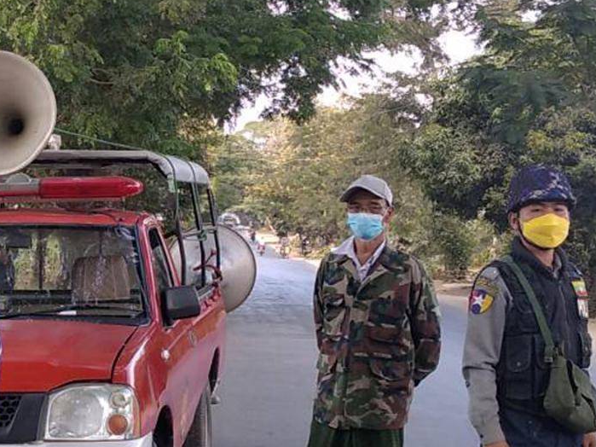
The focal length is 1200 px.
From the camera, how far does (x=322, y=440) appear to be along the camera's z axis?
5092mm

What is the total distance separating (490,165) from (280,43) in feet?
36.0

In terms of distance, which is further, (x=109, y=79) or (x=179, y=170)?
(x=109, y=79)

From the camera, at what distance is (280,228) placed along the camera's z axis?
7452cm

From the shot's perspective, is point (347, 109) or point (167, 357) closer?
point (167, 357)

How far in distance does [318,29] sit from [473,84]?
10.6 metres

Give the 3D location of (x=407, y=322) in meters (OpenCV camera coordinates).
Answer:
(0.45, 0.41, 5.05)

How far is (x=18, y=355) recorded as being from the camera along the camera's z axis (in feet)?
16.0

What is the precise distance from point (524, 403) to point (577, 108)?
20926mm

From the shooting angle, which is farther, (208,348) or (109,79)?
(109,79)

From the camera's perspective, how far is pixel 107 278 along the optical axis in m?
6.28

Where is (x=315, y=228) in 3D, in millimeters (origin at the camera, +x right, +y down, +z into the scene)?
(866, 250, 63573)

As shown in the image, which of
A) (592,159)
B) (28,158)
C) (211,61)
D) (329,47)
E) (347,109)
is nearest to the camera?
(28,158)

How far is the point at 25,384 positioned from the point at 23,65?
3.67 meters

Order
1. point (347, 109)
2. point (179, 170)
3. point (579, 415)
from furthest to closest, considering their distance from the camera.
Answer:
point (347, 109) → point (179, 170) → point (579, 415)

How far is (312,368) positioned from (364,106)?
23.6 m

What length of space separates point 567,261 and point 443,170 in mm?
22262

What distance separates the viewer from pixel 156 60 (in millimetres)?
13923

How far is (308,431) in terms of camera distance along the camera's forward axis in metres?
9.95

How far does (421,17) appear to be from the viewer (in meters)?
22.0

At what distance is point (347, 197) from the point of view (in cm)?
520

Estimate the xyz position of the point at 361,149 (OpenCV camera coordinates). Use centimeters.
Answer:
(198, -234, 3867)

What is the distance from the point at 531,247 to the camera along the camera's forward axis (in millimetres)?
4602
